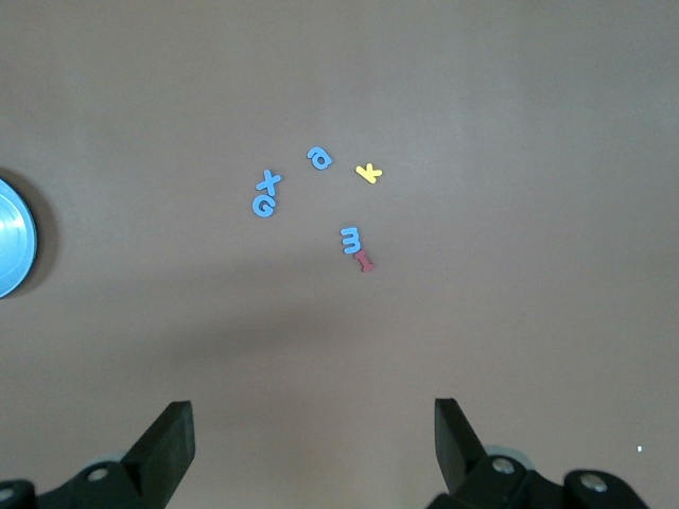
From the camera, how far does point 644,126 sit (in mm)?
571

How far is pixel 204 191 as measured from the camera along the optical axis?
59.1 centimetres

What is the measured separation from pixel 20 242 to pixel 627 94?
2.916ft

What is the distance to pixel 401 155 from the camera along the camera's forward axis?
22.88 inches

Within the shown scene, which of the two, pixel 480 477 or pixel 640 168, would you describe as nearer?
pixel 480 477

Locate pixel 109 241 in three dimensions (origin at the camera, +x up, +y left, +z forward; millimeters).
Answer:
(22, 342, 601)

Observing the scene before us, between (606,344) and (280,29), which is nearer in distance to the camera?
(280,29)

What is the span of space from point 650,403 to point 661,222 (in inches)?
11.01

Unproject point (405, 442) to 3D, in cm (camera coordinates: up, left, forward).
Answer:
(-29.2, -10.0, 64.0)

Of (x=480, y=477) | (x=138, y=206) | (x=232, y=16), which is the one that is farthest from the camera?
(x=138, y=206)

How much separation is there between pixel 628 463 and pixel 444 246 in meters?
0.459

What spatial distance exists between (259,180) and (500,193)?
1.133ft

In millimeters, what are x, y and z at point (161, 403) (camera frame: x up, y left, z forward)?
(-229, 280, 634)

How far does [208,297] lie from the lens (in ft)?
2.006

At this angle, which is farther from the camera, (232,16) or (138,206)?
(138,206)

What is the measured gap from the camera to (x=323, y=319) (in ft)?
2.016

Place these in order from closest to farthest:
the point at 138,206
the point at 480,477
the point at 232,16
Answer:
the point at 480,477 < the point at 232,16 < the point at 138,206

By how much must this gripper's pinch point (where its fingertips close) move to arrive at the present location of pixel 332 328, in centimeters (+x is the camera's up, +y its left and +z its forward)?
(-4.8, 0.3, 45.2)

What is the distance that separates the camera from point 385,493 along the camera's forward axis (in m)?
0.652

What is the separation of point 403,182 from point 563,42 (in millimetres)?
288

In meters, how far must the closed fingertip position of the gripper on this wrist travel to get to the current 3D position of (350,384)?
0.484

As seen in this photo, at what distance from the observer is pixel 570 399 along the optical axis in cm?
62.8

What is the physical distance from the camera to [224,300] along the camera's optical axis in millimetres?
612

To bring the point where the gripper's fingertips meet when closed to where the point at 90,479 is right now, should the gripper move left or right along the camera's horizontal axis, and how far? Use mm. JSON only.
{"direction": "left", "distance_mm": 51}

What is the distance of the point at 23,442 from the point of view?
25.41 inches

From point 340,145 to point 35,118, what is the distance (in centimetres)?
43.5

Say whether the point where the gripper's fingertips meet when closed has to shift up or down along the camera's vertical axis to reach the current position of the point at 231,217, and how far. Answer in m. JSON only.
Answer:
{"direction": "up", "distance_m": 0.115}
